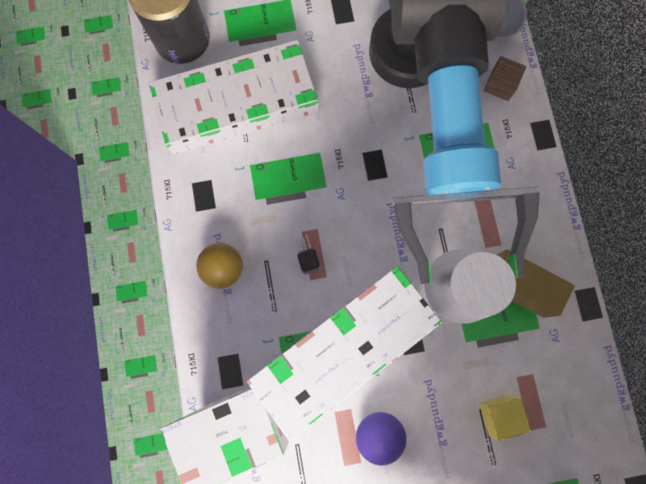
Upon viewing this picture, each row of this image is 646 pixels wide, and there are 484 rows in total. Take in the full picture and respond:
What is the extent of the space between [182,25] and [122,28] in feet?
3.10

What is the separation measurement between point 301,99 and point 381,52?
11.8 centimetres

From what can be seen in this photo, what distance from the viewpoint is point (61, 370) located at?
1.14 meters

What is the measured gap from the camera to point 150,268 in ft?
4.50

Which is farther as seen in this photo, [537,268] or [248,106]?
[248,106]

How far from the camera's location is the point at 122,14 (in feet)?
4.89

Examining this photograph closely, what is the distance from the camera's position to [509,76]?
0.70m

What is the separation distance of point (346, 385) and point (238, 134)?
1.262 feet

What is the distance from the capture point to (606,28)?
836 mm

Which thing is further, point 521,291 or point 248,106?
point 248,106

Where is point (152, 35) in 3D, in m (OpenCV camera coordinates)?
(-0.205, -0.249, 0.682)

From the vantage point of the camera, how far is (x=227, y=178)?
71.7cm

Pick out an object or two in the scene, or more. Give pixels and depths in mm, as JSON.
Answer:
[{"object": "block", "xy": [505, 78], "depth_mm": 702}]

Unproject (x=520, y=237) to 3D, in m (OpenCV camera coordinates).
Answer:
(0.159, -0.004, 0.456)

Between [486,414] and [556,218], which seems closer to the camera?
[486,414]

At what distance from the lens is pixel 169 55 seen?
2.365 ft

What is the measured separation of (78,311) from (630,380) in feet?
3.64

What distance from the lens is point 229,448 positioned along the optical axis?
49.9cm
